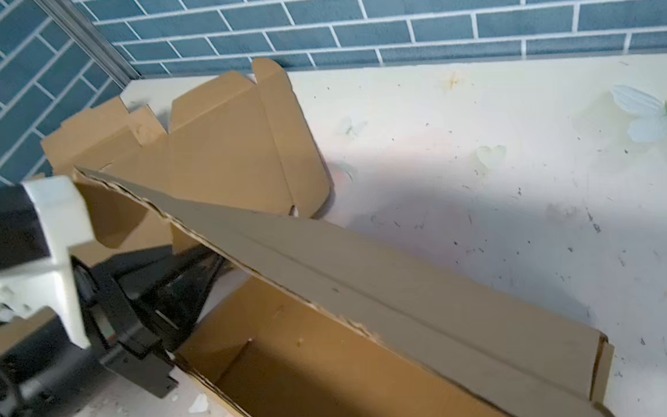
Please give distance of the cardboard box near (x=358, y=399) from the surface at (x=601, y=26).
a: 488 mm
b: 236 mm
a
Which has more distance from the camera: the cardboard box near (x=358, y=399) or the flat lid panel near (x=225, y=146)?
a: the flat lid panel
b: the cardboard box
a
Is the camera closer to the surface at (x=576, y=110) than to the surface at (x=343, y=416)?
a: Yes
b: No
b
Give me the depth of the surface at (x=173, y=71).
a: 559 mm
b: 860 mm
b
Say whether the surface at (x=601, y=26) is located less than 200 mm from the camera that shot this.
a: No
b: Yes
a
Using depth, how far is the flat lid panel near (x=225, y=146) from the surface at (x=173, y=71)?
a: 160 mm
b: 332 mm
b
Please report the distance between the lens and the surface at (x=292, y=387).
a: 351 mm
b: 676 mm
a
